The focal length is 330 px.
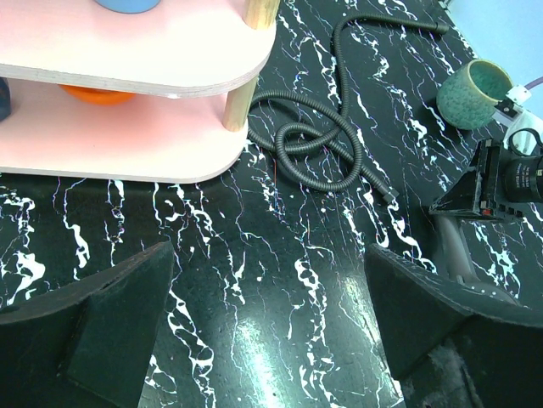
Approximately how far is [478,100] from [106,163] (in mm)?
566

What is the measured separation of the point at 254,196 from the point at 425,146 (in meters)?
0.324

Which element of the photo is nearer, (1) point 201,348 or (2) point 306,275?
(1) point 201,348

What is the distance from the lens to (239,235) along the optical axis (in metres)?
0.428

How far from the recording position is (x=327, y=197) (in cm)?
48.2

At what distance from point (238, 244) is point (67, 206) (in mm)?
210

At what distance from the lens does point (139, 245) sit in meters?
0.393

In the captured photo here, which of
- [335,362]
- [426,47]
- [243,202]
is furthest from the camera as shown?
[426,47]

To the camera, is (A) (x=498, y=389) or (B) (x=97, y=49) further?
(B) (x=97, y=49)

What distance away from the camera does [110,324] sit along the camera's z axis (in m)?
0.092

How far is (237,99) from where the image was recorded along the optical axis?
39.4 centimetres

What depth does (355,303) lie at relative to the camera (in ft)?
1.413

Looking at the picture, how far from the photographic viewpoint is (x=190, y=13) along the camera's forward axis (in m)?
0.292

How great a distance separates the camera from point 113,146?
404 mm

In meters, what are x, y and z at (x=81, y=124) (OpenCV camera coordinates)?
(-0.235, -0.102, 0.404)

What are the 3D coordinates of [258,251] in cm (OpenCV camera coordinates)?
(-1.8, 5.6, 42.6)

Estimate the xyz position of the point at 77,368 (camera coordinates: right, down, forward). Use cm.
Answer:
(-4.7, 3.9, 7.8)

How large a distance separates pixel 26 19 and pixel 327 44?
0.486 meters

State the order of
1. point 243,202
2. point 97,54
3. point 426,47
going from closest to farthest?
point 97,54, point 243,202, point 426,47

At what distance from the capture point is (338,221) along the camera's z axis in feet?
1.545

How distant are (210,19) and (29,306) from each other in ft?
0.957

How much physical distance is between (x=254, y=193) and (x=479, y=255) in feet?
1.191

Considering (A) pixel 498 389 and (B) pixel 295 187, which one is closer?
(A) pixel 498 389
